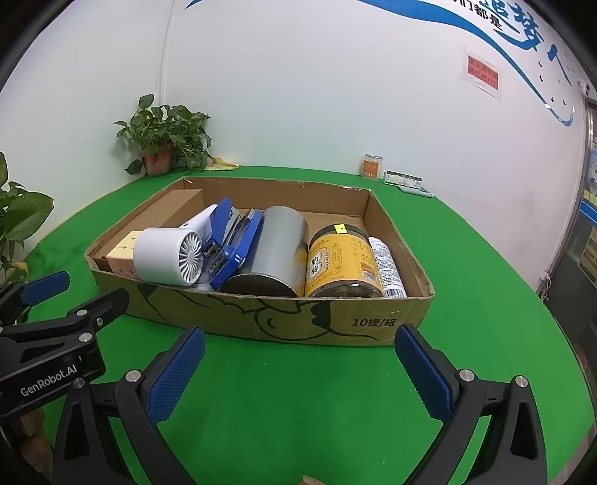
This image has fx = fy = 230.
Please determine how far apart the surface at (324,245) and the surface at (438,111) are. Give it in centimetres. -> approx. 106.3 cm
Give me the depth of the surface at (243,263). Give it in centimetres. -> approx. 20.5 cm
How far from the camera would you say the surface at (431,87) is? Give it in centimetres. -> approx. 70.8 cm
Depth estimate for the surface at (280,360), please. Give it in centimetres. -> approx. 21.9 cm
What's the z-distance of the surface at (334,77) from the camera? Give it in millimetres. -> approx. 760 mm
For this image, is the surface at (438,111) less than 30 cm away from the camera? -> no
